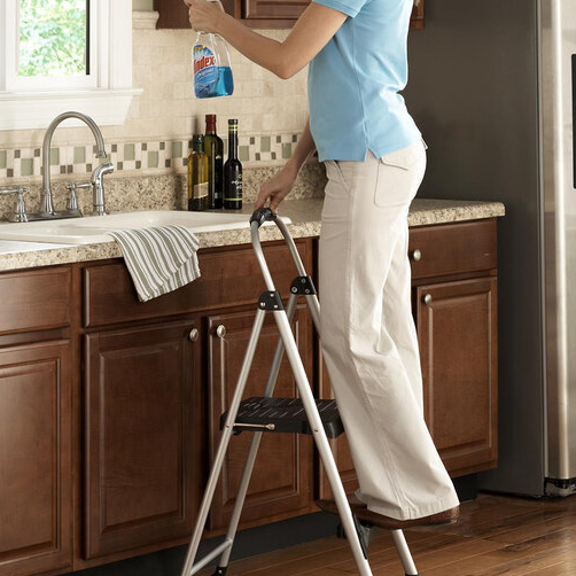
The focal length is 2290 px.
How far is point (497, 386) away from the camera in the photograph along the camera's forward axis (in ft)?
23.2

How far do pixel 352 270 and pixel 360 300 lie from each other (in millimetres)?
70

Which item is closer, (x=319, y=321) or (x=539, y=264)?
(x=319, y=321)

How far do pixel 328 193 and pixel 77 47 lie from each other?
4.48 feet

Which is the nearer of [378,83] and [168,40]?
[378,83]

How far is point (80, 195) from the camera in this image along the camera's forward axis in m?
6.29

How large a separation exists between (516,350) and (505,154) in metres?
0.61

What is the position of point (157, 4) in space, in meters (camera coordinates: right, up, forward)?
(-0.37, 0.81, 6.52)

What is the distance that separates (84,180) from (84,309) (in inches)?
45.7

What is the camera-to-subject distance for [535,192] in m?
6.90

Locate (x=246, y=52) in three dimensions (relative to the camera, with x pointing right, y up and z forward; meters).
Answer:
(-0.09, 0.53, 5.13)

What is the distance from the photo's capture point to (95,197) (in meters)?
6.19

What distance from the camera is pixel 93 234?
5.44 m

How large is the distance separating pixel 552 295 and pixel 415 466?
70.6 inches

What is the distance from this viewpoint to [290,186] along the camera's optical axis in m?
5.46

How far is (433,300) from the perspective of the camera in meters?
6.64

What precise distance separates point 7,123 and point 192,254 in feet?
2.73

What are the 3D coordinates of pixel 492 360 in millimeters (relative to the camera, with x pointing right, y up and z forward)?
(625, -222, 6984)

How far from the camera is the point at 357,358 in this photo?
5130 mm

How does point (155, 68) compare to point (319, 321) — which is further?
point (155, 68)

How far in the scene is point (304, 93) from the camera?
7314 millimetres
